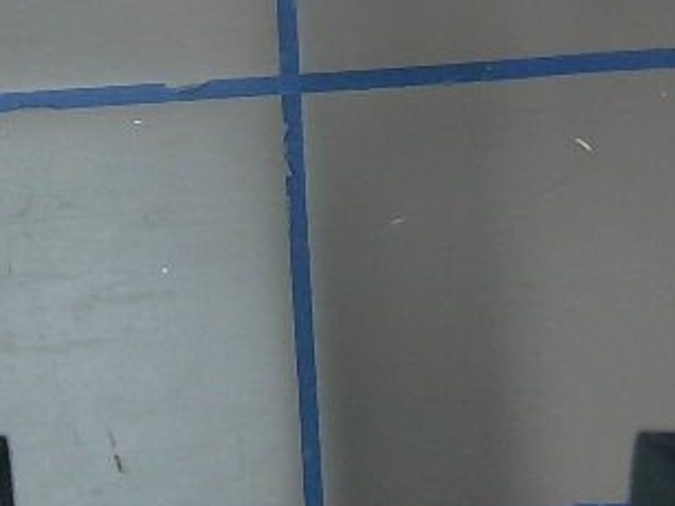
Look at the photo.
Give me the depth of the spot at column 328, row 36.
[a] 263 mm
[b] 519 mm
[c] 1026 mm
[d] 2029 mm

b

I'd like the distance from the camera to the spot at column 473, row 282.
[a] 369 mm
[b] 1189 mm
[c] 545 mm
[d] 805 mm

c

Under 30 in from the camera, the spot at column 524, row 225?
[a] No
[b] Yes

b

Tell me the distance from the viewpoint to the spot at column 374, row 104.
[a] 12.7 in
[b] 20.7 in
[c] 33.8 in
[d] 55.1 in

b

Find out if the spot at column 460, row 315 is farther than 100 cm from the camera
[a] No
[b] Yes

a

